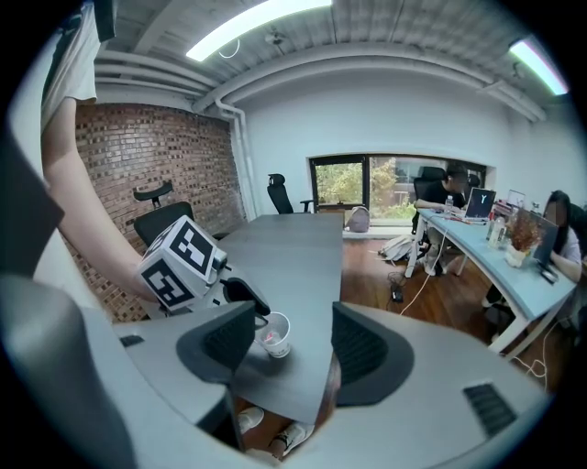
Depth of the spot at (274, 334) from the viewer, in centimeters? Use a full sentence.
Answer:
The distance from the camera to the spot at (274, 334) comes out to 26 cm.
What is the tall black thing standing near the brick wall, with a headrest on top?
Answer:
It is an office chair.
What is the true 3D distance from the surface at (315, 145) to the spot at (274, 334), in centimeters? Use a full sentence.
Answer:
The distance separating the surface at (315, 145) and the spot at (274, 334) is roughly 220 cm.
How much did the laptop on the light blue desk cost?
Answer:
I can't tell the laptop's price from a photo.
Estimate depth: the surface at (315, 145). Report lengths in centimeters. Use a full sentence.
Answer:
Looking through the camera, the surface at (315, 145) is about 181 cm away.
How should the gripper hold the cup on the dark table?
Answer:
Gently, by its sides, keeping it upright.
